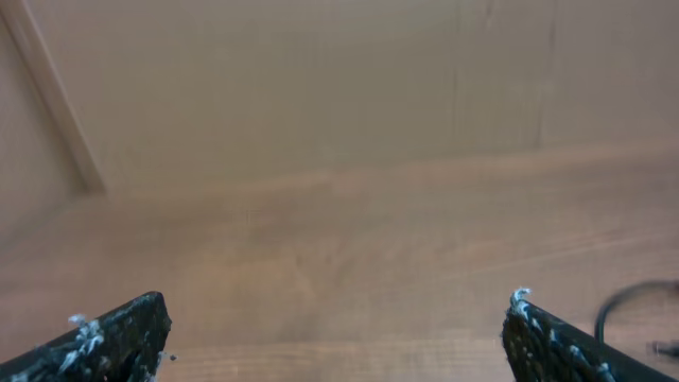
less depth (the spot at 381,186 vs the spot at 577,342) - the spot at 577,342
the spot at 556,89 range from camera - 22.2 in
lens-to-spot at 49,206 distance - 24.8 in
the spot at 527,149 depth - 23.9 in
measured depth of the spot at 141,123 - 24.2 in
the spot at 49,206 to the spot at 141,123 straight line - 9.3 in
